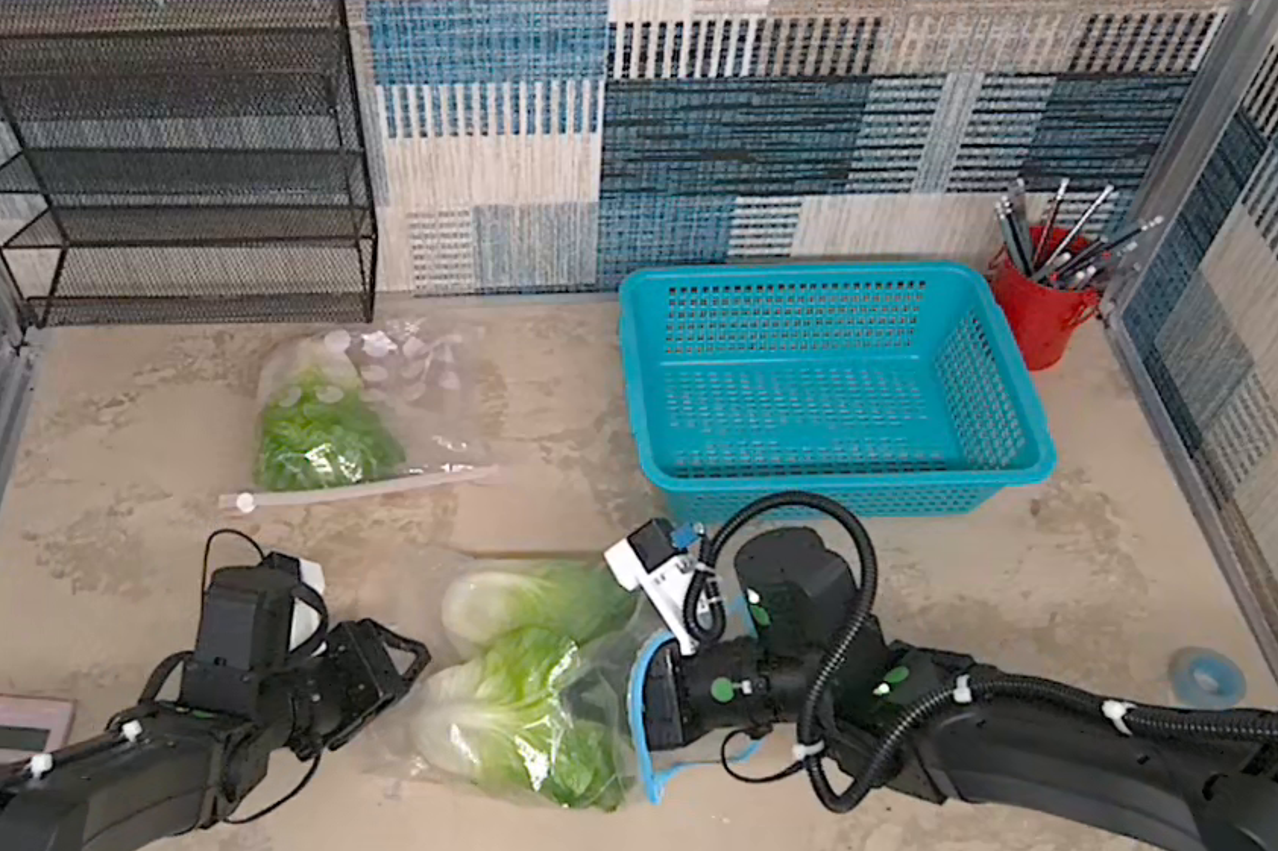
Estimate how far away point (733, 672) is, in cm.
74.3
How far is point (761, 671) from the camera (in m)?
0.74
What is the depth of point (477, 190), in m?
1.17
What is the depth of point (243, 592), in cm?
73.4
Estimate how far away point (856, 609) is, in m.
0.69
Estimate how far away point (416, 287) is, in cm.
125.1
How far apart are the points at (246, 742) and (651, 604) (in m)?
0.28
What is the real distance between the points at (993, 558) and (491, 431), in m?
0.47
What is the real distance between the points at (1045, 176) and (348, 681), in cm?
85.3
